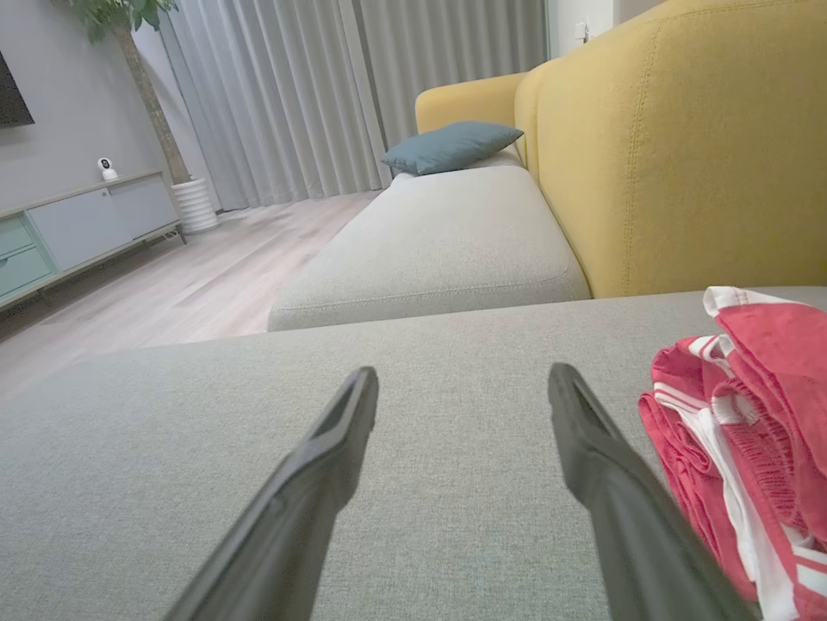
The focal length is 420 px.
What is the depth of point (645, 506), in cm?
7.0
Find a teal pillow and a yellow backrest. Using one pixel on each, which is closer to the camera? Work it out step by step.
Teal pillow: at (443, 149), depth ≈ 163.3 cm
Yellow backrest: at (703, 113), depth ≈ 47.4 cm
Compare the depths: 47.4 < 163.3
Closer to the camera: yellow backrest
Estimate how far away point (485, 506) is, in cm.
25.5
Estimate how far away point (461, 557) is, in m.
0.23
